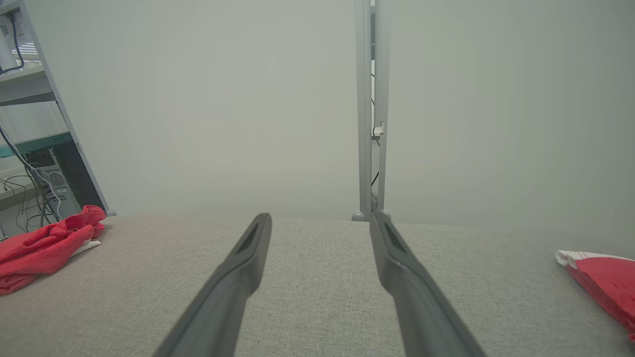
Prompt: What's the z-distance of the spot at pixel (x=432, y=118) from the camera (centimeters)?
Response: approx. 58.9 cm

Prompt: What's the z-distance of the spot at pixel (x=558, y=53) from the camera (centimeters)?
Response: approx. 47.8 cm

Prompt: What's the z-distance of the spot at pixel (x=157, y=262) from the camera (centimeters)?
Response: approx. 35.1 cm

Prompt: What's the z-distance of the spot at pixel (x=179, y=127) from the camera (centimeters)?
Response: approx. 72.8 cm

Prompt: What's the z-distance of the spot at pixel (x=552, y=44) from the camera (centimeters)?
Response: approx. 47.6 cm

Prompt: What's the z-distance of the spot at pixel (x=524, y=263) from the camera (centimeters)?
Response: approx. 29.9 cm

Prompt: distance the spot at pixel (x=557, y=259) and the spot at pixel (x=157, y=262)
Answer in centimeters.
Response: approx. 53.6 cm

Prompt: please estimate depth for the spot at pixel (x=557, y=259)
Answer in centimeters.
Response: approx. 29.4 cm

